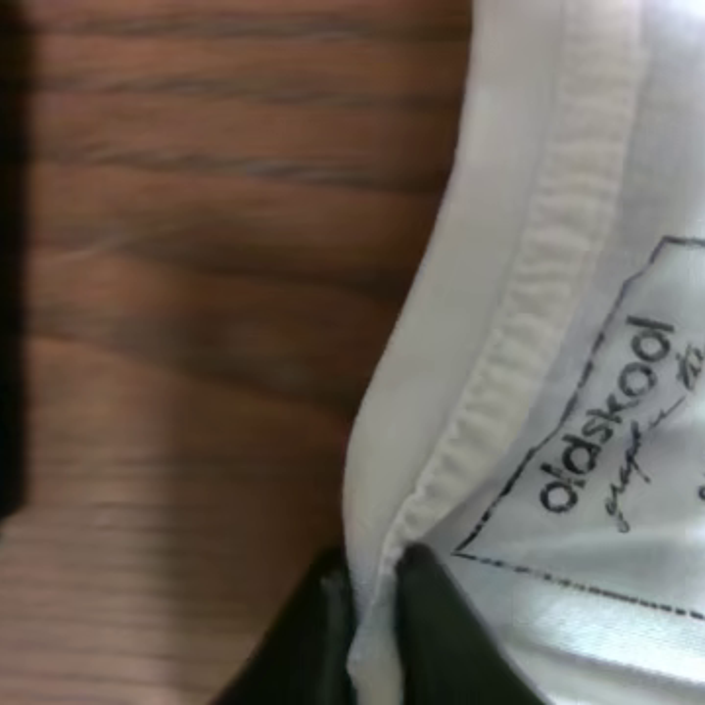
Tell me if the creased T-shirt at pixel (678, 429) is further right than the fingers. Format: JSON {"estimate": true}
